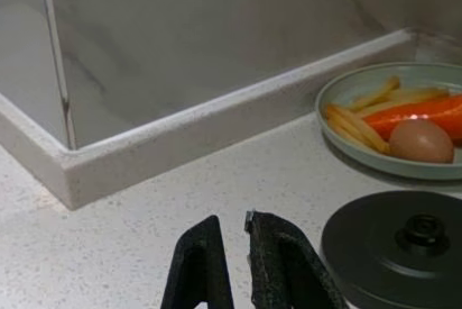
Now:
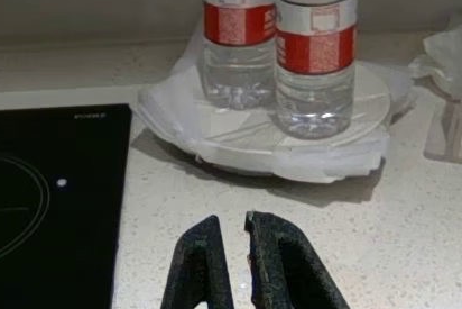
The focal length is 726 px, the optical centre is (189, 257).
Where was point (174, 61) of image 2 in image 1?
hidden
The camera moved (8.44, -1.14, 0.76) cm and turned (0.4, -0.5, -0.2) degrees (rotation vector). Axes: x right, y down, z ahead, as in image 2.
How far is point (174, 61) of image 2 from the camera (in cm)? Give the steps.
Same point in image 1: hidden, so can't triangulate
Depth ≈ 74.2 cm
